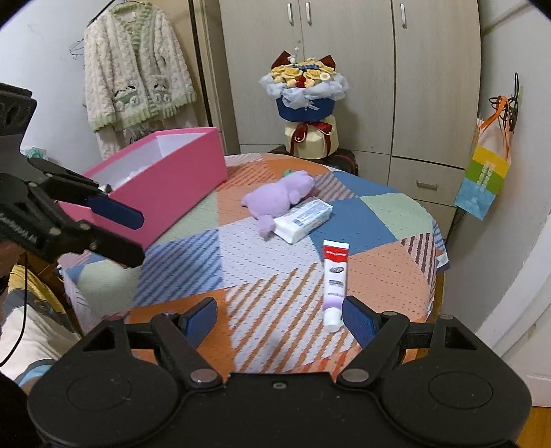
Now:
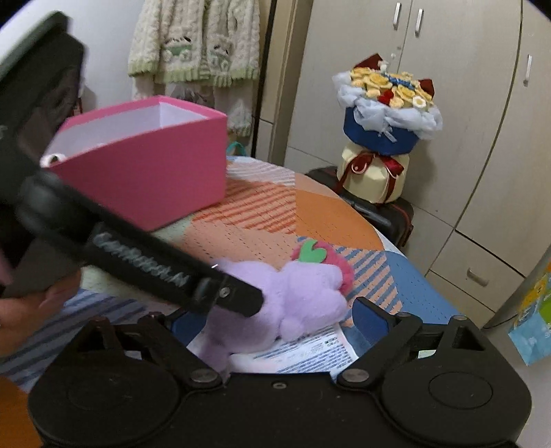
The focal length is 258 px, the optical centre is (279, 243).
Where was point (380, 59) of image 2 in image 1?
[288, 55]
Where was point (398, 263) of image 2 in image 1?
[341, 174]
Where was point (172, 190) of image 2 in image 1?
[201, 176]
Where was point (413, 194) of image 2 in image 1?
[349, 142]
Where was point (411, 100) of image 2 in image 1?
[318, 77]
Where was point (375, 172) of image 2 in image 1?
[312, 136]
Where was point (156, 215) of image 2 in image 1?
[197, 193]
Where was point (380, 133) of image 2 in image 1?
[305, 108]
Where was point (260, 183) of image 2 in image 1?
[243, 164]
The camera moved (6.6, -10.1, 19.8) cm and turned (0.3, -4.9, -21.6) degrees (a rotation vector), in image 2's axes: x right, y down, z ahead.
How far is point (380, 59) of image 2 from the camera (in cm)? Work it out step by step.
Match in image 1: (288, 55)
Lens distortion: too large to triangulate
Estimated depth ≈ 51.4 cm
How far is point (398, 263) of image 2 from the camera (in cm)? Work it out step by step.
Match in image 1: (341, 174)
Lens distortion: too large to triangulate
Estimated depth ≈ 30.3 cm
